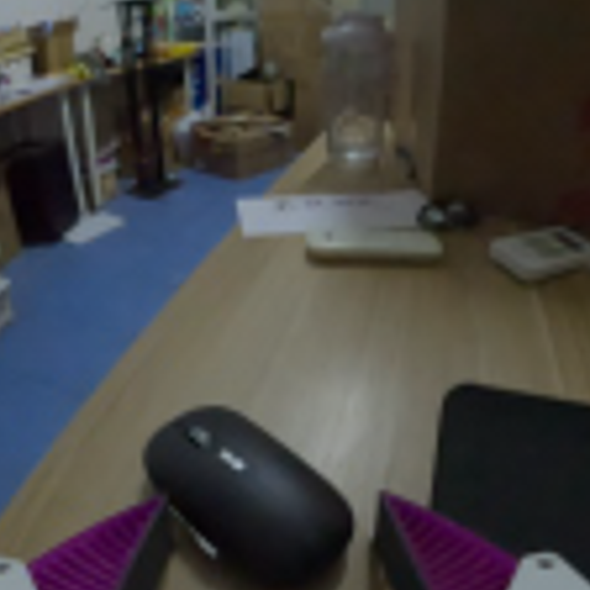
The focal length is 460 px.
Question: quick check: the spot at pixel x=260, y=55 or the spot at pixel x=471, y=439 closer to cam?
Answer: spot at pixel x=471, y=439

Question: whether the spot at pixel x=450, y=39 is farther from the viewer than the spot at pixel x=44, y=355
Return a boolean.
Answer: False

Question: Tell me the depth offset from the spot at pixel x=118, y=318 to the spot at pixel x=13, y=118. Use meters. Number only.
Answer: 0.49

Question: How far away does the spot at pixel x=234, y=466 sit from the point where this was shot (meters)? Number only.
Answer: 0.18

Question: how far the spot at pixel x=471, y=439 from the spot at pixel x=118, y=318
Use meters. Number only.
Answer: 1.47

